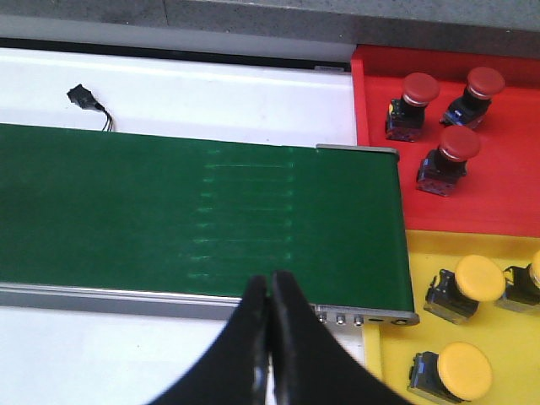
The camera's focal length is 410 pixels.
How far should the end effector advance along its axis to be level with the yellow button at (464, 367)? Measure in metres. 0.126 metres.
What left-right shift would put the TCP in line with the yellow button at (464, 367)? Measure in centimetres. Right by 13.3 centimetres.
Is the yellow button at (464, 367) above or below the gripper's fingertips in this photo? Below.
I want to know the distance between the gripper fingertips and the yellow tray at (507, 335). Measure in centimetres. 34.3 centimetres.
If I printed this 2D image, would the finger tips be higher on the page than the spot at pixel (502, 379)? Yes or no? Yes.
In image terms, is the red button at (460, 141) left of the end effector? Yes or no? No.
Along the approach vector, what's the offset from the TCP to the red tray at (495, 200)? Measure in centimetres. 31.2 centimetres.
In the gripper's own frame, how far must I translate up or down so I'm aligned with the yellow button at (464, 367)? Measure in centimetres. Down by 14.2 centimetres.
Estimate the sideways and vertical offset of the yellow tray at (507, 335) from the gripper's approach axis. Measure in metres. Right by 0.212 metres, down by 0.178 metres.
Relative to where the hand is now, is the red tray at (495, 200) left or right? Right.
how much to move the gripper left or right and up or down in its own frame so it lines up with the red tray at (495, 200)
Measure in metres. Right by 0.242 metres, down by 0.092 metres.
